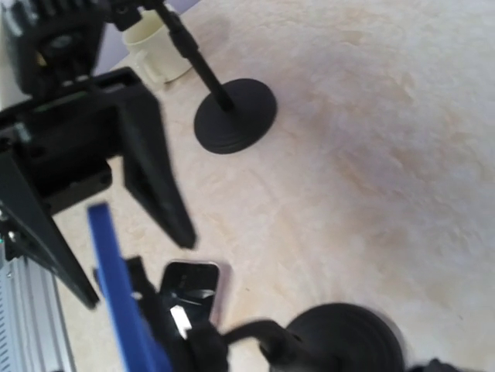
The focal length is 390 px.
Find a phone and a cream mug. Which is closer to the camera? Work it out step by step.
Phone: at (193, 286), depth ~ 39.4 cm
Cream mug: at (157, 62), depth ~ 56.7 cm
Compare the depths: 39.4 < 56.7
Closer: phone
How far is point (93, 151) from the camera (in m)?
0.210
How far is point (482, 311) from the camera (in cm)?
28.2
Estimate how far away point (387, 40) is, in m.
0.465
